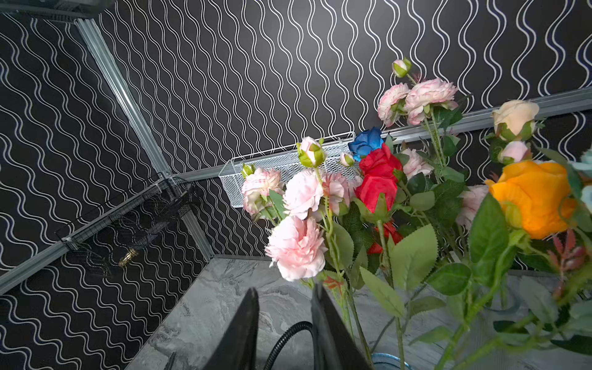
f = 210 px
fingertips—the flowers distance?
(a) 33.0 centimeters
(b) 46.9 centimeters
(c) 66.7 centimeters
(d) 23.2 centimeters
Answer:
d
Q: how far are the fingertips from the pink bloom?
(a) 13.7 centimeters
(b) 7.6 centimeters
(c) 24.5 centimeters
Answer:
a
